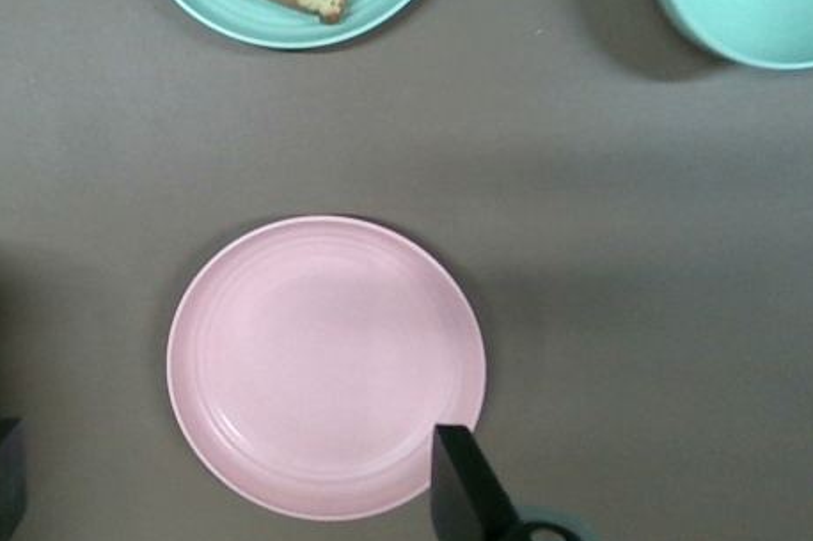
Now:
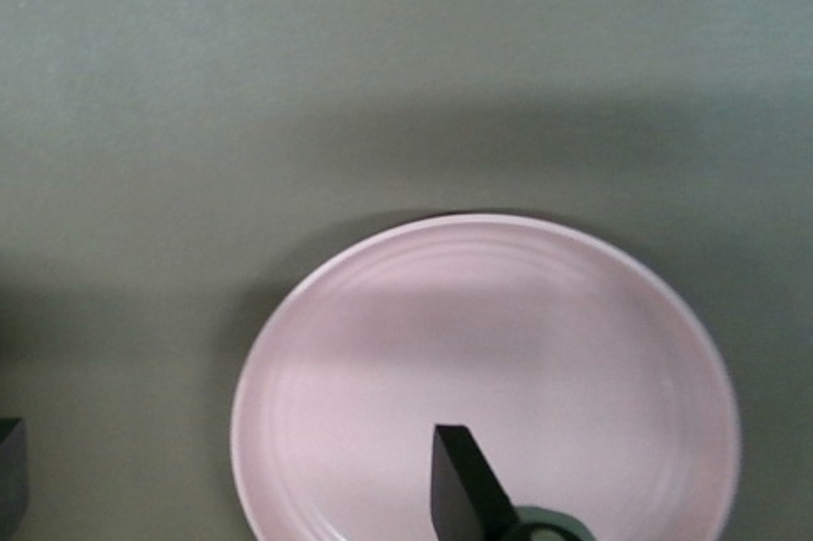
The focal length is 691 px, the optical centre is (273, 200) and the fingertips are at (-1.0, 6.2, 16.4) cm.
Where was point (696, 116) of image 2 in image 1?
[460, 155]
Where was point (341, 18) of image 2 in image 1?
[236, 93]
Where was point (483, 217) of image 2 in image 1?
[328, 218]
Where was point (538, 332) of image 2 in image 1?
[367, 296]
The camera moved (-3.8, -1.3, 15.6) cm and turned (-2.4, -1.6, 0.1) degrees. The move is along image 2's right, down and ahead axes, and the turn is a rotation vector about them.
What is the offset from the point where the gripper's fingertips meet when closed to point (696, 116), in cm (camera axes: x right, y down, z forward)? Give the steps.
In image 1: (460, 155)
Lens distortion: small
Without the rotation = (460, 155) rotated by (2.4, 1.6, -0.1) degrees = (481, 125)
Parallax in x = 481 - 696 = -215 px
Pixels from centre = 481 - 273 = 208 px
Depth = (focal length × move right - pixels from centre × move ahead) / parallax = (691 × (-3.8) - 208 × 15.6) / (-215) = (-2625.8 - 3244.8) / (-215) = -5870.6 / (-215) = 27.3 cm
Right of the camera ≈ 16.9 cm
Down from the camera ≈ -3.4 cm
From the fingertips = (right, down, depth) - fingertips = (16.9, -3.4, 27.3) - (-1.0, 6.2, 16.4) = (17.9, -9.6, 10.9) cm
Would closing now pinch that exact spot? no
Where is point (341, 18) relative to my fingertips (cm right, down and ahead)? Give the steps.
In image 1: (236, 93)
Lens distortion: small
Without the rotation = (236, 93) rotated by (2.4, 1.6, -0.1) degrees = (255, 63)
Parallax in x = 255 - 341 = -86 px
Pixels from centre = 255 - 273 = -18 px
Depth = (focal length × move right - pixels from centre × move ahead) / parallax = (691 × (-3.8) - (-18) × 15.6) / (-86) = (-2625.8 - (-280.8)) / (-86) = -2345 / (-86) = 27.3 cm
Right of the camera = (x - centre x) × depth / focal length = (341 - 273) × 27.3 / 691 = 2.7 cm
Down from the camera = (y - centre y) × depth / focal length = (18 - 200) × 27.3 / 691 = -7.2 cm
From the fingertips = (right, down, depth) - fingertips = (2.7, -7.2, 27.3) - (-1.0, 6.2, 16.4) = (3.7, -13.4, 10.9) cm
Would closing now pinch that exact spot? no
